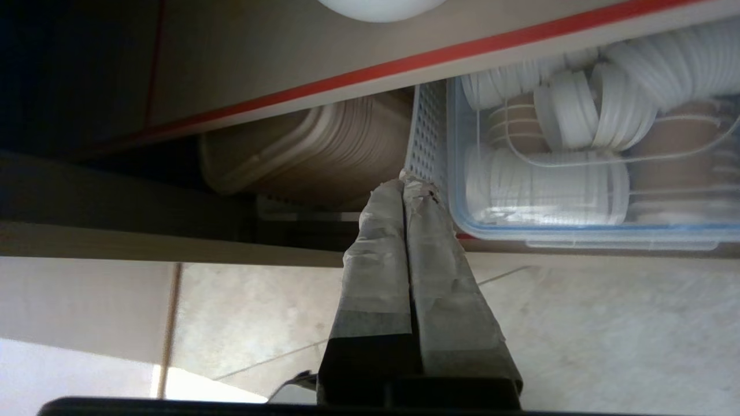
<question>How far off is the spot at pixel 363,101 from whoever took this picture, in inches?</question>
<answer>16.8 in from the camera.</answer>
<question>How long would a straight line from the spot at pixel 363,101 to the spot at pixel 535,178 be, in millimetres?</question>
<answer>It's about 204 mm.</answer>
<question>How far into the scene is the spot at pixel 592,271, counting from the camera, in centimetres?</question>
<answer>That's 58.8 cm.</answer>
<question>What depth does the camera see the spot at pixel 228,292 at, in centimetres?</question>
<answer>About 101.7 cm from the camera.</answer>
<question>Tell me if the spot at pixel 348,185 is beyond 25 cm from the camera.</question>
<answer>yes</answer>
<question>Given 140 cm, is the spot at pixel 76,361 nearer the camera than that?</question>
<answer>yes</answer>
